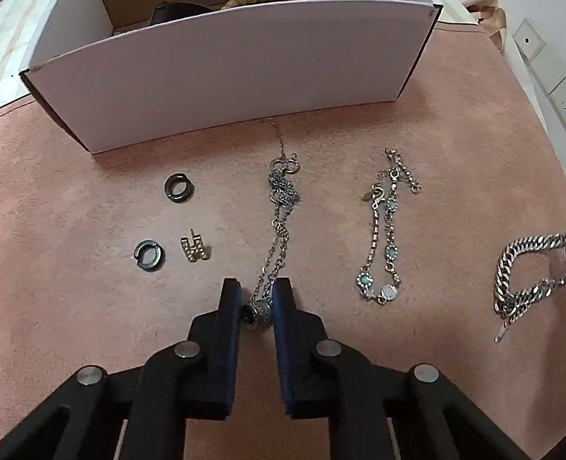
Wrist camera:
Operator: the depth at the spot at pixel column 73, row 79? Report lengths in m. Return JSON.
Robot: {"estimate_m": 0.095}
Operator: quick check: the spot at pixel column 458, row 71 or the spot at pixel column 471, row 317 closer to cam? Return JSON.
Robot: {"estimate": "spot at pixel column 471, row 317"}
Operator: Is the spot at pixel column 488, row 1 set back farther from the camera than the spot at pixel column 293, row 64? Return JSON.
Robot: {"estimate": true}
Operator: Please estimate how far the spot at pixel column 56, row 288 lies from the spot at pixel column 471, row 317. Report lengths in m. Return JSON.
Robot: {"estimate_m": 0.204}
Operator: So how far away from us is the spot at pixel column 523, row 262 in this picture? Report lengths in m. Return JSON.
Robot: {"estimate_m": 0.143}
